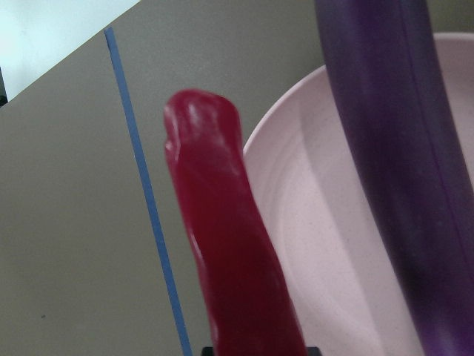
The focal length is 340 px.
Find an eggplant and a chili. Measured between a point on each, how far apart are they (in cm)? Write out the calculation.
Eggplant: at (392, 148), depth ≈ 13.5 cm
Chili: at (229, 259), depth ≈ 14.1 cm
Gap across the image ≈ 7.8 cm
Depth gap = 14.1 - 13.5 = 0.6 cm
Straight-line distance = √(gap across the image² + depth gap²) = √(7.8² + 0.6²) = 7.8 cm
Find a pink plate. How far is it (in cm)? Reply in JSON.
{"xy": [334, 244], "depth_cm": 20.5}
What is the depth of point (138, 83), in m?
0.286
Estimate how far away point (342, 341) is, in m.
0.205
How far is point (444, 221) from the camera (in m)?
0.135
